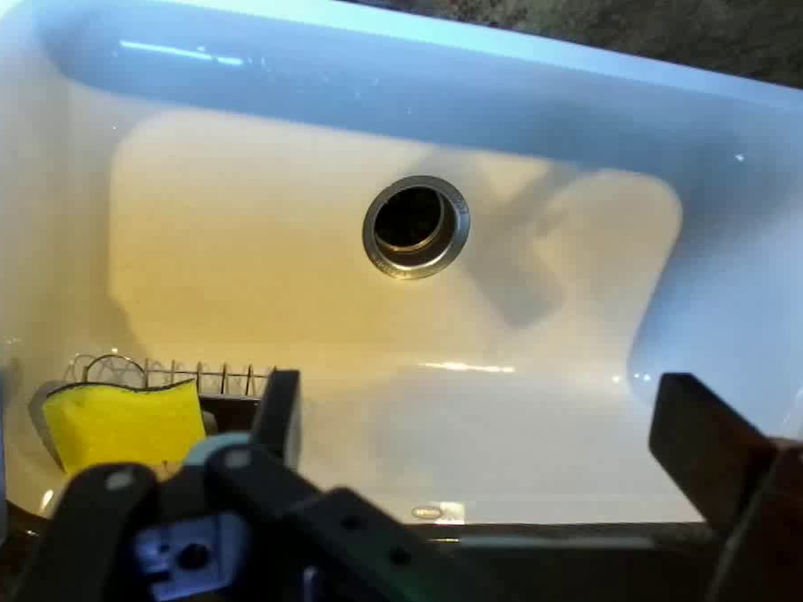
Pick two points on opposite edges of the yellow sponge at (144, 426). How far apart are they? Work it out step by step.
Physical span ≈ 13.2 cm
Edge pixels: (41, 430), (204, 424)
Apparent span = √((204 − 41)² + (430 − 424)²) = 163 px
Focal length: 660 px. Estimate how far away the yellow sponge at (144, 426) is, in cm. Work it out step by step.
Depth = focal length × physical span / apparent span = 660 × 13.2 / 163 = 53.4 cm
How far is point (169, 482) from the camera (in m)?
0.116
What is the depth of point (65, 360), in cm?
59.8
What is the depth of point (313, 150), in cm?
59.9
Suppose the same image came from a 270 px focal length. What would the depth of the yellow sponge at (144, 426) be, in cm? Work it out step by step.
Depth = focal length × physical span / apparent span = 270 × 13.2 / 163 = 21.9 cm
